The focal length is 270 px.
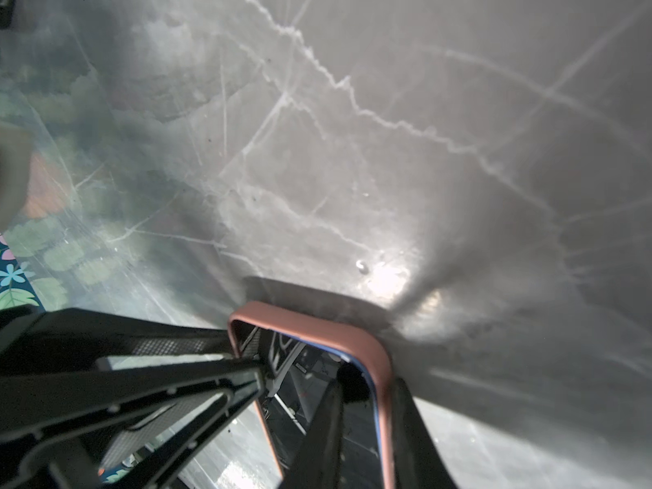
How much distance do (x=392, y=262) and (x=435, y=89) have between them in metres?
0.044

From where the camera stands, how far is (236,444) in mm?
226

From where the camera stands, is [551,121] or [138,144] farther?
[138,144]

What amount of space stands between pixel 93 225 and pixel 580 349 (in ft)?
0.924

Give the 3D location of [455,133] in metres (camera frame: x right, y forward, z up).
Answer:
(0.029, 0.058, 0.023)

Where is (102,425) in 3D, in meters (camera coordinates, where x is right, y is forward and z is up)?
(-0.068, 0.097, -0.052)

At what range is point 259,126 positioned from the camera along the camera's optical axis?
9.2 cm

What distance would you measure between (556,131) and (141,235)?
0.204 m

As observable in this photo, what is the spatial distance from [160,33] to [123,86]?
0.040 meters

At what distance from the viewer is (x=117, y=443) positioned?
134mm

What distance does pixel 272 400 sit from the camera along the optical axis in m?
0.132

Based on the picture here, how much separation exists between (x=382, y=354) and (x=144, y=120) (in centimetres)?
13.6

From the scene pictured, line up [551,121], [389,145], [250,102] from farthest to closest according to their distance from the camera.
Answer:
[250,102] → [389,145] → [551,121]

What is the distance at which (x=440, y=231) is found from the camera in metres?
0.068

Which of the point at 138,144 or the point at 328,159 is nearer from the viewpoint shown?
the point at 328,159

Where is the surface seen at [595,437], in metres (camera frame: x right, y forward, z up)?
(0.069, 0.062, -0.047)

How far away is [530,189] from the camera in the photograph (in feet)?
0.172

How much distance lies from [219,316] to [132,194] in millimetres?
79

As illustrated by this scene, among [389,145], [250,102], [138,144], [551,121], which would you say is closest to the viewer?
[551,121]

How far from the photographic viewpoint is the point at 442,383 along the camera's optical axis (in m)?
0.085

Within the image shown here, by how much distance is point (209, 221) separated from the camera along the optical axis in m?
0.130

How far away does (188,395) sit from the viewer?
4.40 inches

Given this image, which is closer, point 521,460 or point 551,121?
point 551,121
